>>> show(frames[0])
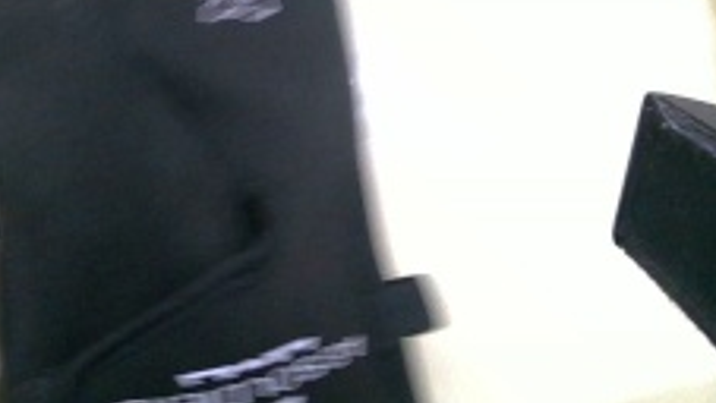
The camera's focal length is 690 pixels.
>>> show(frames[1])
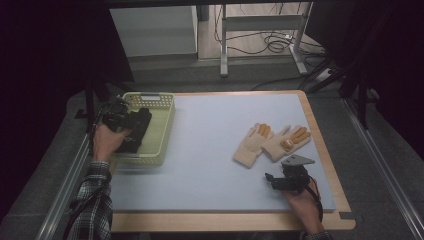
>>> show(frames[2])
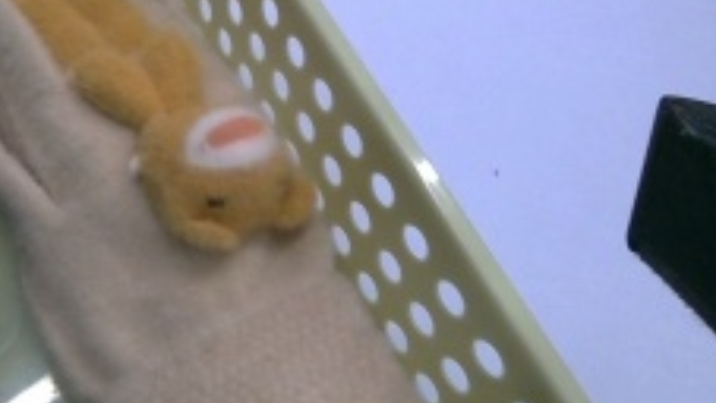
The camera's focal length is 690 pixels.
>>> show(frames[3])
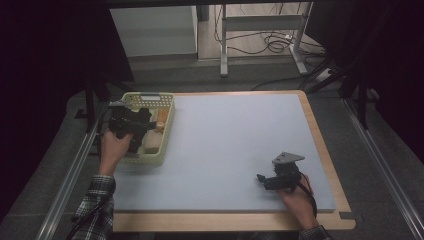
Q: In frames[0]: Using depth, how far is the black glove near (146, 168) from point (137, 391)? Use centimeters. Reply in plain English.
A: Roughly 5.0 centimetres.
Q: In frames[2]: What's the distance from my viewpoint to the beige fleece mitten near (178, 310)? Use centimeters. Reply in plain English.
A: About 17.2 centimetres from the camera.
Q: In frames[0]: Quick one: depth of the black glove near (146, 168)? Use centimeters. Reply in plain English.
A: 14.8 centimetres from the camera.
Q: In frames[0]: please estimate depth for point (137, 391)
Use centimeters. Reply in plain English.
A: 15.1 centimetres.
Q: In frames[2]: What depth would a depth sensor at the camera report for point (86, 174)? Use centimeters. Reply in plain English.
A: 18.0 centimetres from the camera.
